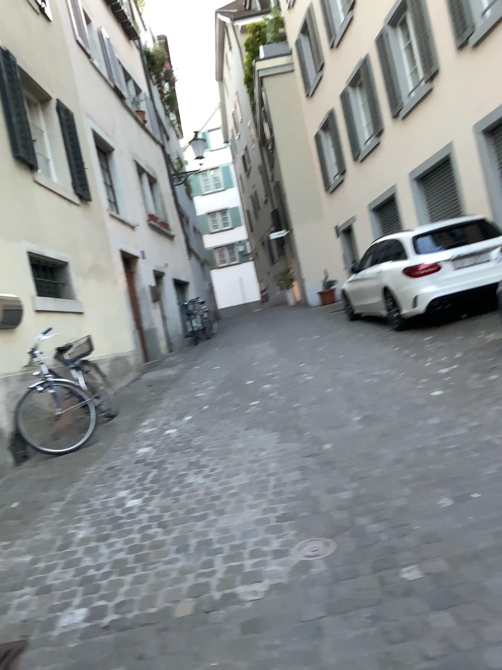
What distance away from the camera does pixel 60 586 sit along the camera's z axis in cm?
259

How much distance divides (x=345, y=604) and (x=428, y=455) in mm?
1357

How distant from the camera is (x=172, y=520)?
3012mm

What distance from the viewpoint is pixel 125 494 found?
3553 mm

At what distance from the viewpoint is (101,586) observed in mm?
2502

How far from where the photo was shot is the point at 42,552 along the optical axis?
2.99 metres

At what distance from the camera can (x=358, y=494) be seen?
287cm

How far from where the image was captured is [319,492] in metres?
3.01

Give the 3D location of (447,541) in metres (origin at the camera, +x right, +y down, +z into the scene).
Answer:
(0.80, 0.86, 2.26)

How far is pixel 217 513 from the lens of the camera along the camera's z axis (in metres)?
3.00

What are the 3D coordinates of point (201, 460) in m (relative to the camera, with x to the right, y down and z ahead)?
(-0.34, 0.94, 3.94)

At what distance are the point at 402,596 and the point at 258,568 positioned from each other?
25.0 inches

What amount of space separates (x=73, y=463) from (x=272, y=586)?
8.97 feet

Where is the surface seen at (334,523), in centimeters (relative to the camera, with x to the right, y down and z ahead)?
(40, 91, 261)

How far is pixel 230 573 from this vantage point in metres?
2.37
